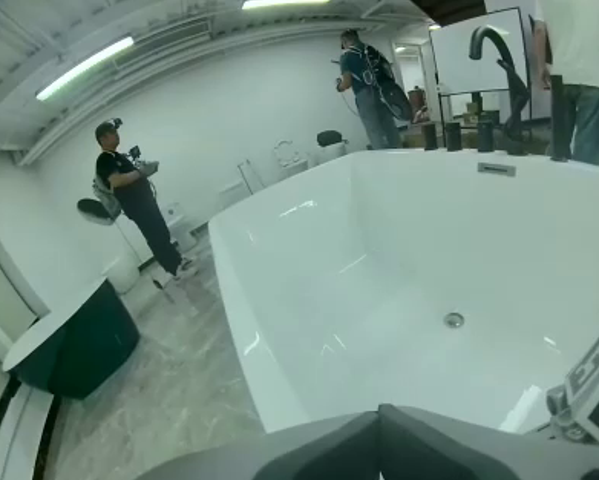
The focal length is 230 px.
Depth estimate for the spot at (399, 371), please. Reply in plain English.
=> The picture puts the spot at (399, 371) at a depth of 52.5 centimetres.
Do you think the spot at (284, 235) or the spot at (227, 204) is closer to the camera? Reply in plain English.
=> In the comparison between the spot at (284, 235) and the spot at (227, 204), the closer to the camera is the spot at (284, 235).
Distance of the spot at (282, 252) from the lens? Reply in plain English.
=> In camera coordinates, the spot at (282, 252) has a depth of 96.7 centimetres.
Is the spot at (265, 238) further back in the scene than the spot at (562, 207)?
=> yep
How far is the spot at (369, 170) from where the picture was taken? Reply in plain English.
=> From the viewpoint of this photo, the spot at (369, 170) is 95.4 centimetres away.
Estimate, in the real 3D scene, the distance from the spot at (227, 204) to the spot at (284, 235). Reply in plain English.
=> The real-world distance between the spot at (227, 204) and the spot at (284, 235) is approximately 266.8 centimetres.
